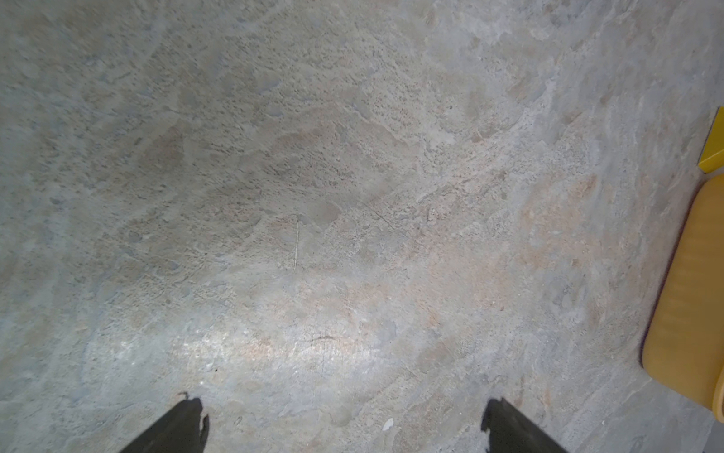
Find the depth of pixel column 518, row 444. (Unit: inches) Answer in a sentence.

Seen from the camera, pixel column 518, row 444 lies at a depth of 2.9 in.

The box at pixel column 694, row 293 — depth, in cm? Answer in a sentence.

Relative to the camera, the box at pixel column 694, row 293 sits at a depth of 32.4 cm.

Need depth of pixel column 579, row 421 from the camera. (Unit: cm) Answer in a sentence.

The camera is separated from pixel column 579, row 421 by 31.9 cm.

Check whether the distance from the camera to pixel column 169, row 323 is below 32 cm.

Yes.

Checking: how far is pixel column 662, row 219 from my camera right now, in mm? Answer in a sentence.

Pixel column 662, row 219 appears at a camera distance of 322 mm.

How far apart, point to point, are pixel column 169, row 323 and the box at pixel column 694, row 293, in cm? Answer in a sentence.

The real-world distance between pixel column 169, row 323 and the box at pixel column 694, row 293 is approximately 46.6 cm.

